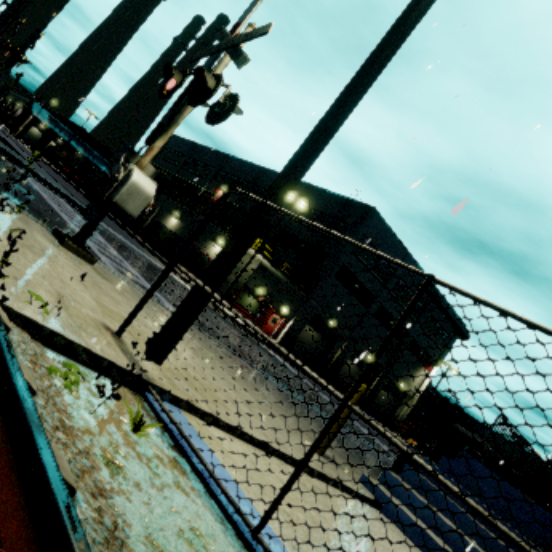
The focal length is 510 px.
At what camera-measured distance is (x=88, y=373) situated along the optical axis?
13.6 feet

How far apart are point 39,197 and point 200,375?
1200 centimetres

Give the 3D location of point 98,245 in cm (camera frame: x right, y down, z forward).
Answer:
(-567, -102, 1571)

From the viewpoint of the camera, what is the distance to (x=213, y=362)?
344 inches

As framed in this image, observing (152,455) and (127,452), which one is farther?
(152,455)

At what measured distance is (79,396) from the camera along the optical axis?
11.3ft

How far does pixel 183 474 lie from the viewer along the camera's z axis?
3.81 meters

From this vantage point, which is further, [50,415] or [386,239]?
[386,239]

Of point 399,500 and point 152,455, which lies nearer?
point 152,455

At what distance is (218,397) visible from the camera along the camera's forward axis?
20.8 ft

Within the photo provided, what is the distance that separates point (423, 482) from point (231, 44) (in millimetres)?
8019

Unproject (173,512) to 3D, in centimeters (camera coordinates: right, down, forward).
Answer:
(-62, 134, 317)

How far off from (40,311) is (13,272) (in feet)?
2.30

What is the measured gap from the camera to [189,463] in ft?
13.3

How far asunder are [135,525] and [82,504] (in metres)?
0.44

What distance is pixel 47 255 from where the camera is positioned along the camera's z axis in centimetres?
644

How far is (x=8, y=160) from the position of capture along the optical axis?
21.1 meters

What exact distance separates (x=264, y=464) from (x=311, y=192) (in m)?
47.6

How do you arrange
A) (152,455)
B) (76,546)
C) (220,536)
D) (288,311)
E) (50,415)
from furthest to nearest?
(288,311) > (152,455) > (220,536) > (50,415) > (76,546)

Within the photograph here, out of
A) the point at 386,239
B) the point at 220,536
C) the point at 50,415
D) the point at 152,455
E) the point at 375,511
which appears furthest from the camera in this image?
the point at 386,239

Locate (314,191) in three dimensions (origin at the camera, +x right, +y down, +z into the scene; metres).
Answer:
(3.62, -8.89, 51.74)

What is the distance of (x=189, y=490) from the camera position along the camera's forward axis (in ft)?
12.0

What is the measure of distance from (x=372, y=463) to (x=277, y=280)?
30.3m
